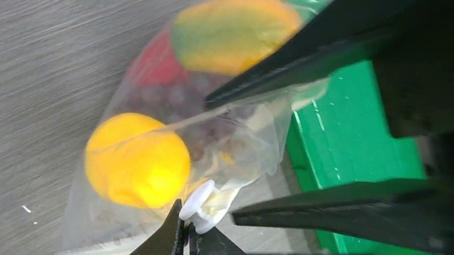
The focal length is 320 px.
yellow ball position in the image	(138,160)
